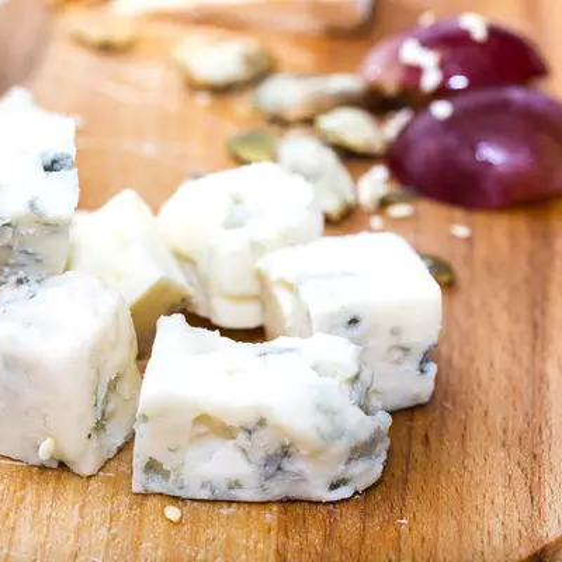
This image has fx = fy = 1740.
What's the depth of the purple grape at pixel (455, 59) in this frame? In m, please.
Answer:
The depth is 0.252 meters.
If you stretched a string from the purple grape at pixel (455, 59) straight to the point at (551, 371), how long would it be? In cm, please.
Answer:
Roughly 5.7 centimeters.
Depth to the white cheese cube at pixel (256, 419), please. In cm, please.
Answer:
Its depth is about 19.1 centimeters.
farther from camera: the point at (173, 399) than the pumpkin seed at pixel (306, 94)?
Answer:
no
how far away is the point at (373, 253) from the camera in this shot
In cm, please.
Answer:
Maybe 20.6 centimeters.
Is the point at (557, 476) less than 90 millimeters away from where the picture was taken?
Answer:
no
